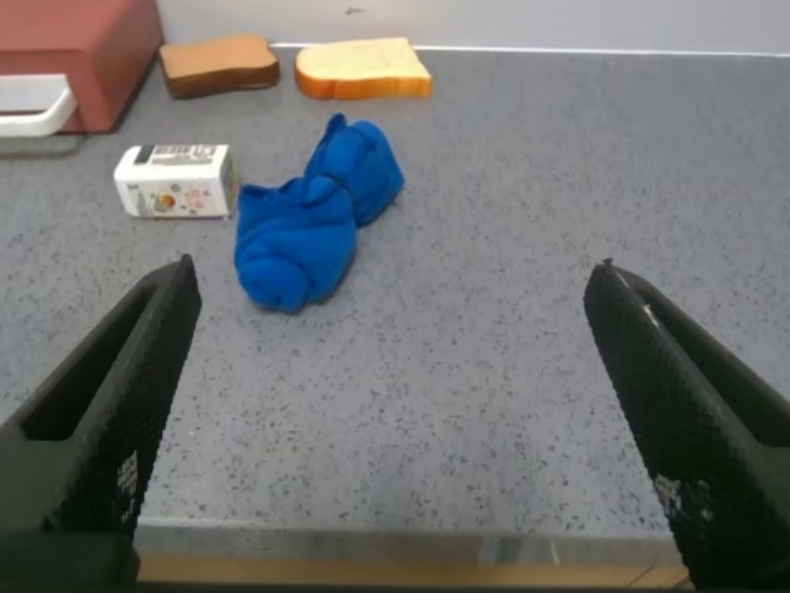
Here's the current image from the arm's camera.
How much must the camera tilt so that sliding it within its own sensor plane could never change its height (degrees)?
44
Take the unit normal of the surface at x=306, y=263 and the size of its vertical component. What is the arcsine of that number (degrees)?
40
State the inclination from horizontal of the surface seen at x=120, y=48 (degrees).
87
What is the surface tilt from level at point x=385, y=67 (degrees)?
3
